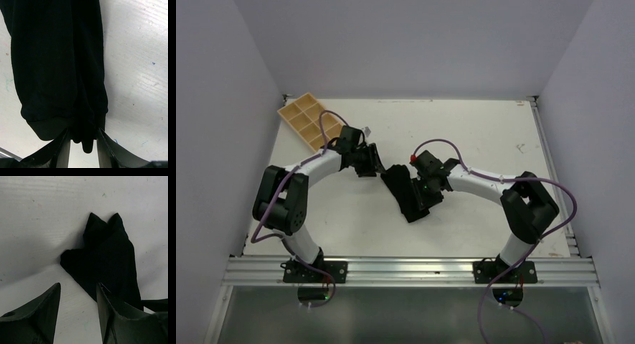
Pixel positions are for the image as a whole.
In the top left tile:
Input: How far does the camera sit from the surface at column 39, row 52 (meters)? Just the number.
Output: 0.119
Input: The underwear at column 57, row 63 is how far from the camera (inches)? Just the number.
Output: 4.6
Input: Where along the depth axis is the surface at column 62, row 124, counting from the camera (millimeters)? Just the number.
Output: 138
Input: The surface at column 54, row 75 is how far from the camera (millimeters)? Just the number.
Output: 121
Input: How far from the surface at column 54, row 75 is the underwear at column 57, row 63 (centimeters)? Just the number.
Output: 1.2
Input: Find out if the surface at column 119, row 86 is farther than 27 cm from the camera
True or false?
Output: False.
